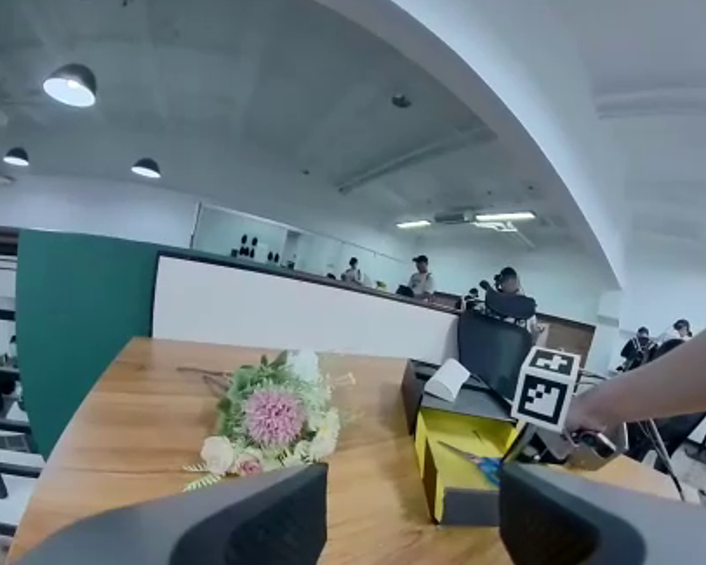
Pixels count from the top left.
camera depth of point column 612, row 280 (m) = 2.76
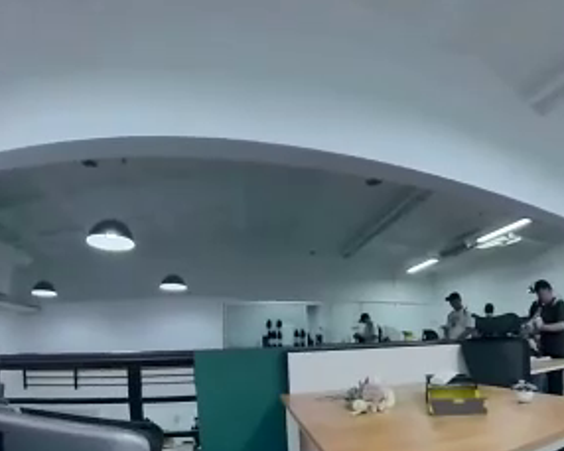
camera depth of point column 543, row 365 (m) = 1.67
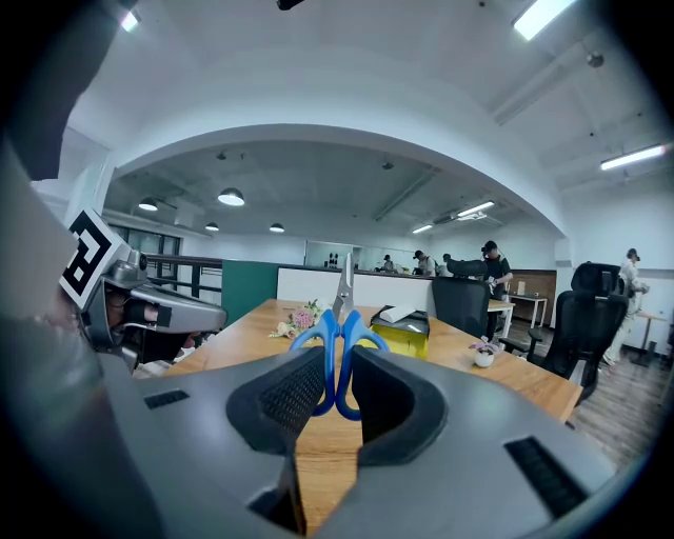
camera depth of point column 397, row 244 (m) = 5.43
